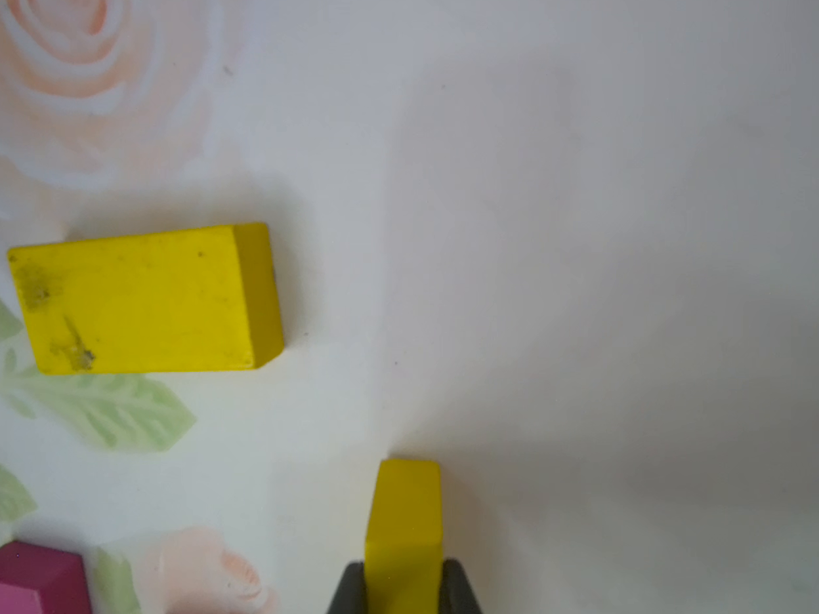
<question>which one closer to camera, the magenta block at (29, 593) or the slim yellow block at (144, 303)?</question>
<answer>slim yellow block</answer>
<question>1.6 inches wide hole, the slim yellow block at (144, 303) pass or not</question>
<answer>yes</answer>
<question>Find the distance between the slim yellow block at (144, 303) and the magenta block at (29, 593). [inches] Round it. Digits only.</question>
<answer>4</answer>
